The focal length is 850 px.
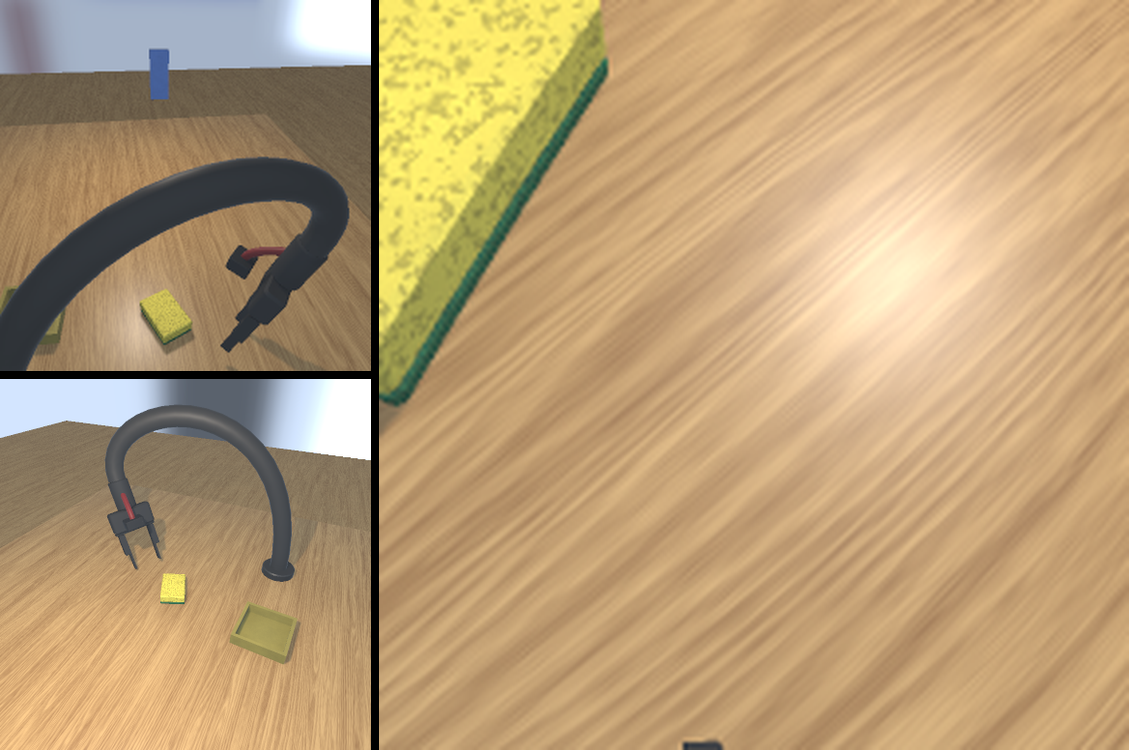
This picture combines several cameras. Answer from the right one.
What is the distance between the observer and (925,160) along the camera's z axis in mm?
185

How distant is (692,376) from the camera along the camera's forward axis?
0.16 meters

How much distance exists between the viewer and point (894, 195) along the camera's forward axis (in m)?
0.18

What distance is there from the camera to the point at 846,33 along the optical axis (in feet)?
0.65

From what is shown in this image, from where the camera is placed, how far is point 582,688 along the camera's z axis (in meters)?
0.14

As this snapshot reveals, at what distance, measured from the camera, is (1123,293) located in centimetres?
17.8

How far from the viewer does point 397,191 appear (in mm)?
141

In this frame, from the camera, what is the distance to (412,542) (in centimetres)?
14.2
